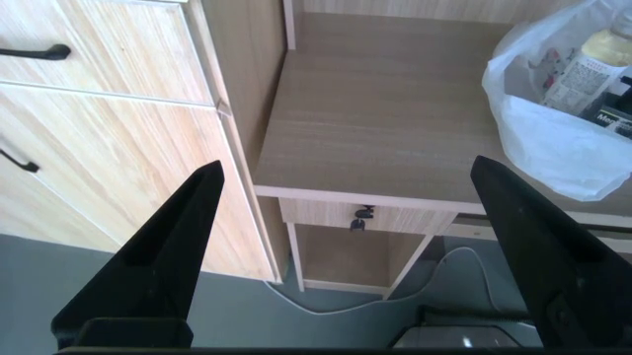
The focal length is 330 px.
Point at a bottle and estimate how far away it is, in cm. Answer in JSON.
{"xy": [597, 65], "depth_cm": 45.3}
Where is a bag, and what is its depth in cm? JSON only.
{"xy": [574, 156], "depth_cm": 42.4}
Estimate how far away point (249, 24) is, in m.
0.454
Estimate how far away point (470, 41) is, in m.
0.680
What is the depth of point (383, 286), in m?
0.997
